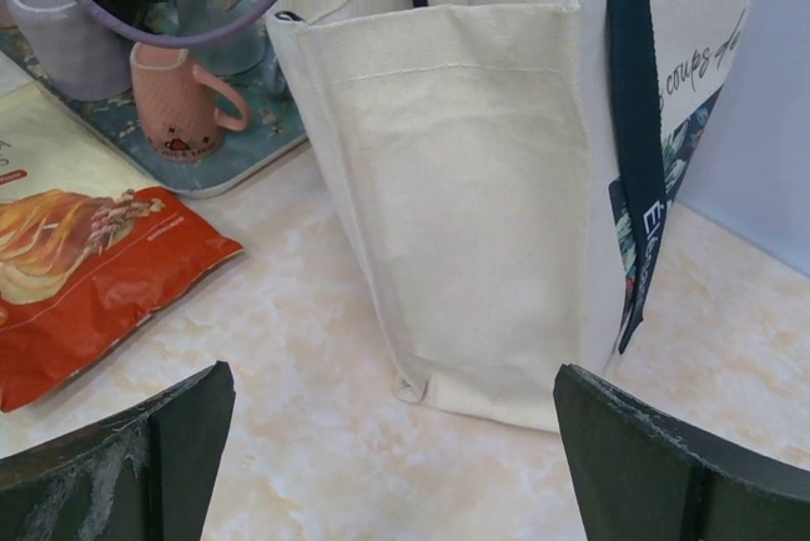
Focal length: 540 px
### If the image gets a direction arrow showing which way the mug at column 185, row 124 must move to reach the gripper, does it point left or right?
Right

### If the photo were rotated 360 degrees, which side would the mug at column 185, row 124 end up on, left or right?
Left

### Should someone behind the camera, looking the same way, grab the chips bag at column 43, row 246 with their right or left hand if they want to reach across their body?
Right

